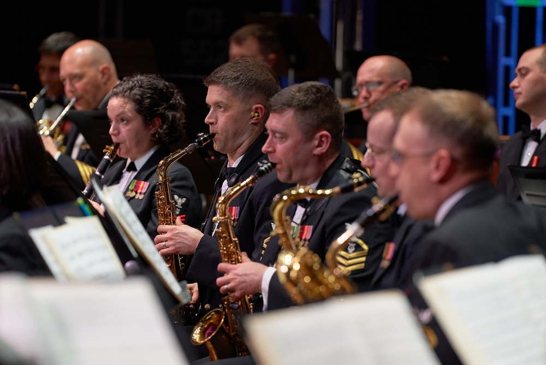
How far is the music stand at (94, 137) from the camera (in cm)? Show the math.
Edge pixels: (69, 111), (101, 158)
Real size ≈ 34.9 cm
Apparent size = sqrt((101 - 69)^2 + (158 - 111)^2) = 57 px
Focal length ≈ 1400 px
Depth = focal length * real size / apparent size = 1400 * 34.9 / 57 = 857.2 cm
